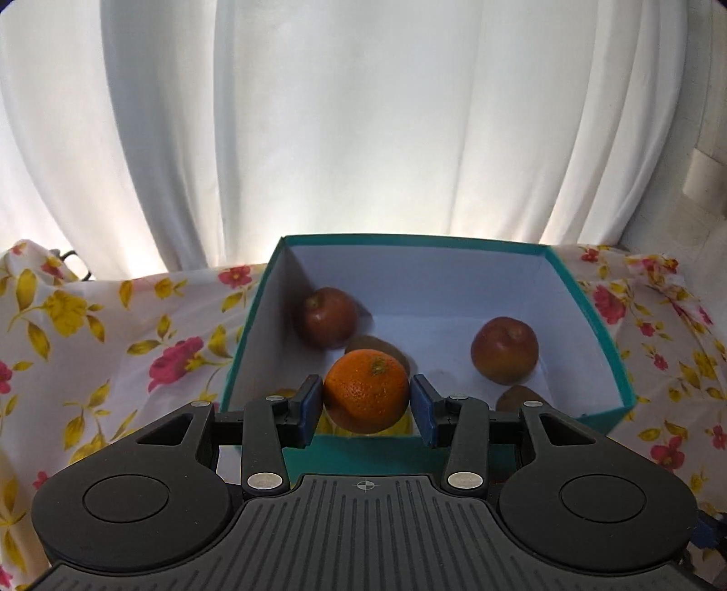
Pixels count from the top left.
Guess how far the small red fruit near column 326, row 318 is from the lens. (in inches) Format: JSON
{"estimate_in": 13.0}
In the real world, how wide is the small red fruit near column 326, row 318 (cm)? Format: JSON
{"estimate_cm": 6.0}
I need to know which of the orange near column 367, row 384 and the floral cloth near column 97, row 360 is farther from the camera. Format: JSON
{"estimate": "floral cloth"}
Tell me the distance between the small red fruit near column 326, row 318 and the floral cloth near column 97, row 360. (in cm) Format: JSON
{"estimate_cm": 28.7}
